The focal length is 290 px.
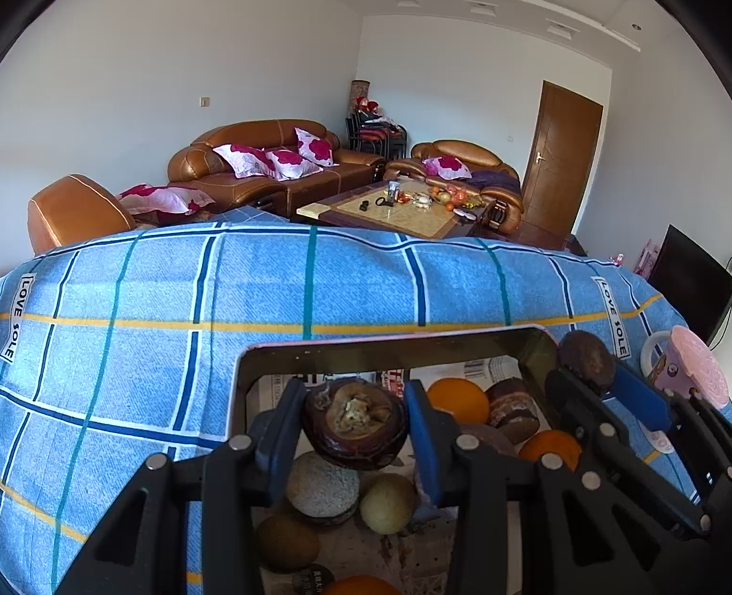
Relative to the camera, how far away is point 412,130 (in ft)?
11.736

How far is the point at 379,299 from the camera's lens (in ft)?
0.655

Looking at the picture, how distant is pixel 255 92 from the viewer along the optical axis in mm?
2180

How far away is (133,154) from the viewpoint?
1426 millimetres

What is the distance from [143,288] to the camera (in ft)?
0.562

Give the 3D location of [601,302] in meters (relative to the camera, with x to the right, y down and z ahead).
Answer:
(0.251, 0.000, 0.233)

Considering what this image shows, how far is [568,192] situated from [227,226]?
436.4 centimetres

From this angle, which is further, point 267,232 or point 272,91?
point 272,91

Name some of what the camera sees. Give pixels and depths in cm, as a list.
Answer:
- dark fruit (512,410): 13.7 cm
- metal tray (248,370): 14.0 cm
- round greyish fruit (322,488): 9.7 cm
- blue checked cloth (125,298): 16.6 cm
- dark brown mangosteen (355,424): 9.2 cm

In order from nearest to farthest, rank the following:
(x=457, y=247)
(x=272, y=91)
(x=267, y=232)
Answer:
(x=267, y=232) → (x=457, y=247) → (x=272, y=91)

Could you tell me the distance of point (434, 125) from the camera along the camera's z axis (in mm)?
3431

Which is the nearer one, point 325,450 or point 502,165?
point 325,450

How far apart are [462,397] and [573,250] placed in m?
4.030

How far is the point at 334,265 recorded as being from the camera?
204mm

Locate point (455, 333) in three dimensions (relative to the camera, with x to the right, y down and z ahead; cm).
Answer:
(5.4, 2.1, 16.8)

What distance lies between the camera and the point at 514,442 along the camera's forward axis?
0.132 metres

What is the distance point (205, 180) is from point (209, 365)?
201.8cm

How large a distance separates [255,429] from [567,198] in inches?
174.75
